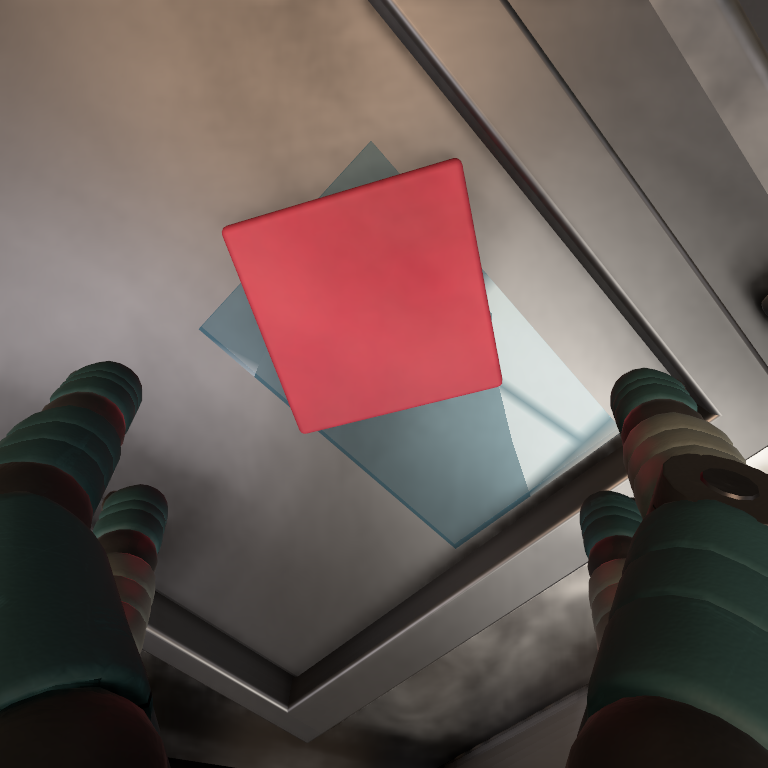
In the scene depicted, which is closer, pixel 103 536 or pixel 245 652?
pixel 103 536

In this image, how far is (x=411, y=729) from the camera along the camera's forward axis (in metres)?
0.37

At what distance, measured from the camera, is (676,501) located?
0.07m

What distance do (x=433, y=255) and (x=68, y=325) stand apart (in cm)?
17.0

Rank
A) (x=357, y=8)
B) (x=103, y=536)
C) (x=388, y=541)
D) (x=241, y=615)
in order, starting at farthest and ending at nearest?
1. (x=241, y=615)
2. (x=388, y=541)
3. (x=357, y=8)
4. (x=103, y=536)

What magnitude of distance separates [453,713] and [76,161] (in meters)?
0.42

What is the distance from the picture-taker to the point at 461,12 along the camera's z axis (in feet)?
0.51

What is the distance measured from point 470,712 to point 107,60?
44.6cm

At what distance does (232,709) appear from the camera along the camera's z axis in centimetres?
35.6

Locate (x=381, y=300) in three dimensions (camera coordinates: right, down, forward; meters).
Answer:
(-0.001, -0.036, 0.201)

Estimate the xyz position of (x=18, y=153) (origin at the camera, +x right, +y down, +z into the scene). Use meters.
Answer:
(-0.146, -0.092, 0.189)

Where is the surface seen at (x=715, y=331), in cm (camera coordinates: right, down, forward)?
(14.0, -2.2, 20.0)

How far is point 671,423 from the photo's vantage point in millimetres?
88

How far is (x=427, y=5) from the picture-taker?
0.15 m

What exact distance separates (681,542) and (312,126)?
0.19 metres

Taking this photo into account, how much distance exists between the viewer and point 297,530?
267mm

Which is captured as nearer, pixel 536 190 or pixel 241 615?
pixel 536 190

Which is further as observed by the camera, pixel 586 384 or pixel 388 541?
pixel 388 541

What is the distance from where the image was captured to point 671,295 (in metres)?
0.19

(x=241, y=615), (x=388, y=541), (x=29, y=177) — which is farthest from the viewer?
(x=241, y=615)

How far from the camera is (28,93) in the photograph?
18.0 cm

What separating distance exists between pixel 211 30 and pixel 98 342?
139mm

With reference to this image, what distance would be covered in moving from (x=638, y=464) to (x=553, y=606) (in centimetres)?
27.2
